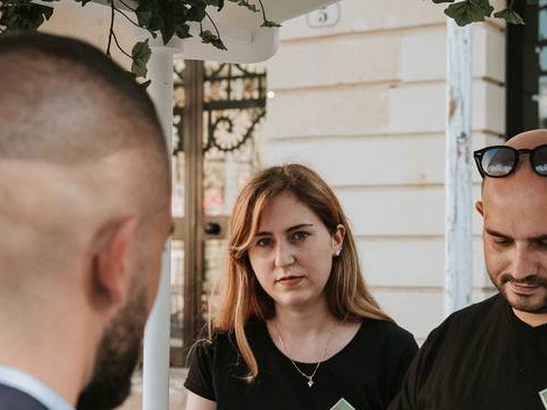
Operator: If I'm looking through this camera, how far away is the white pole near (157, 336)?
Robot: Depth: 2179 mm.
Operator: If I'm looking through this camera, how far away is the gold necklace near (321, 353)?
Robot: Depth: 2396 mm.
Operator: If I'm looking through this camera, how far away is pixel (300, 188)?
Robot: Depth: 2408 mm.
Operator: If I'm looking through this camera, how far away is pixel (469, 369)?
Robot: Depth: 2149 mm.
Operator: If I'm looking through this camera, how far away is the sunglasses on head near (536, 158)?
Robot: Depth: 2048 mm.
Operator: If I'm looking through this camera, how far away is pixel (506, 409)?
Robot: Depth: 2076 mm.
